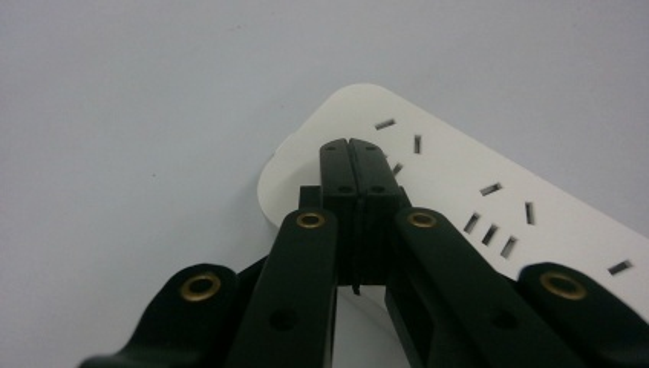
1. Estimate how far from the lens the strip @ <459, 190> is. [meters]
0.111 meters
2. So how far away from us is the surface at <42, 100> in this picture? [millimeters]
171 millimeters
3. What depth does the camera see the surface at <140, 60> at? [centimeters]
18.0 centimeters
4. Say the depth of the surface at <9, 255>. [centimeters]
13.8 centimeters
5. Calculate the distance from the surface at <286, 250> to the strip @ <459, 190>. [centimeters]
7.1 centimeters
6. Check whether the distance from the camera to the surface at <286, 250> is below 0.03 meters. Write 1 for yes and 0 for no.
0
